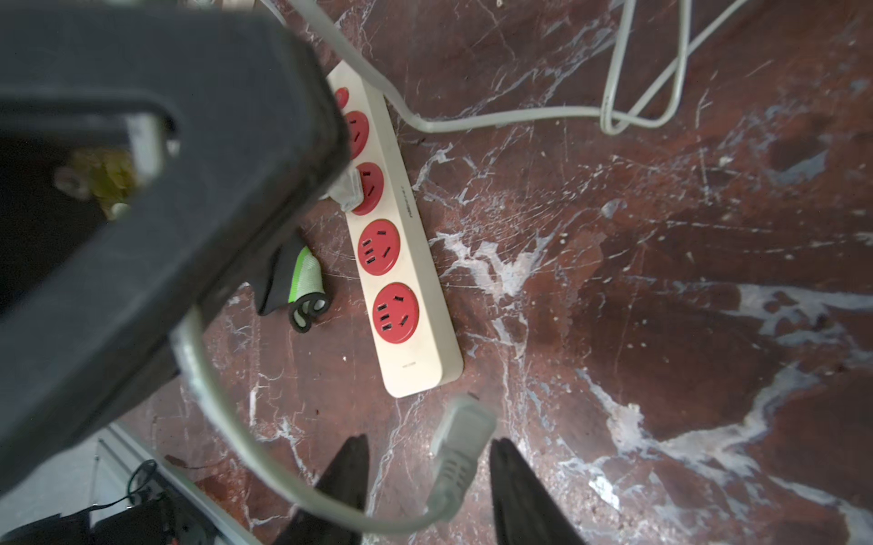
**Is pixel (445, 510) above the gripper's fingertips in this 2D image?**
no

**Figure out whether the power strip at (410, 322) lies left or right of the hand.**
left

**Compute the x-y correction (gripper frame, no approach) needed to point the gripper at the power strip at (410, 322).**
1.1 centimetres left / 2.3 centimetres down

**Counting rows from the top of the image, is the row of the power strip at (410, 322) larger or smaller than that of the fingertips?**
smaller

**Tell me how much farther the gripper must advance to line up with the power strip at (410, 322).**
~9.6 centimetres

